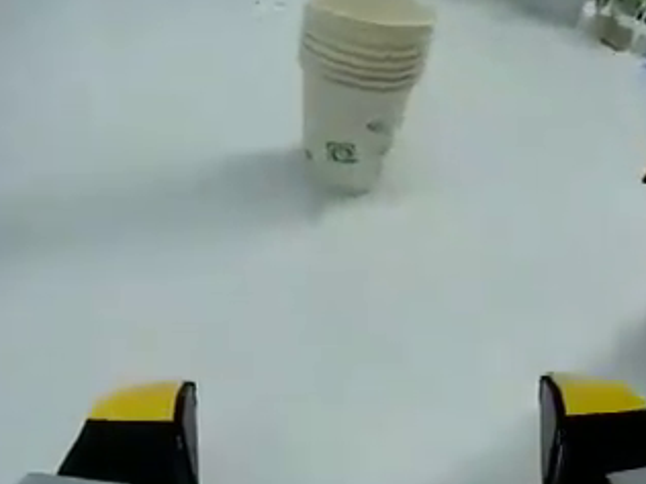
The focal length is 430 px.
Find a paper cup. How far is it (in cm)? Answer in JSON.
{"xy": [350, 123], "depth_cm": 24.5}
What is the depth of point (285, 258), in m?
0.238
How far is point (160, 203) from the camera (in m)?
0.253
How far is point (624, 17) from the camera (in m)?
0.710
